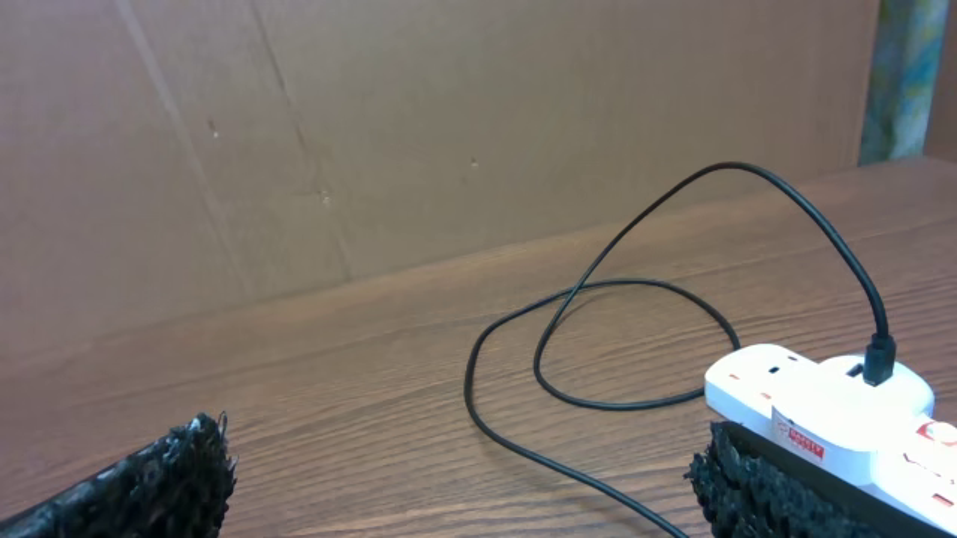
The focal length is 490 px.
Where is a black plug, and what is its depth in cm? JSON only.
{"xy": [882, 350], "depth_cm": 23.4}
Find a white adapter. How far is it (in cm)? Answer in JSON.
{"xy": [856, 426], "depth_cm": 22.6}
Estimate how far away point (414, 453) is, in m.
0.352
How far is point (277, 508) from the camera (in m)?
0.335
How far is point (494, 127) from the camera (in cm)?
58.9
